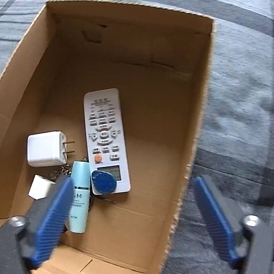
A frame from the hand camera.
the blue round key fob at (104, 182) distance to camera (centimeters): 24.2
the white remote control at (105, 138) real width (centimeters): 4.7
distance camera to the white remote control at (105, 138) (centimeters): 25.9
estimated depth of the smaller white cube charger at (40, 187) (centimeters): 23.9
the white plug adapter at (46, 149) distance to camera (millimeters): 252
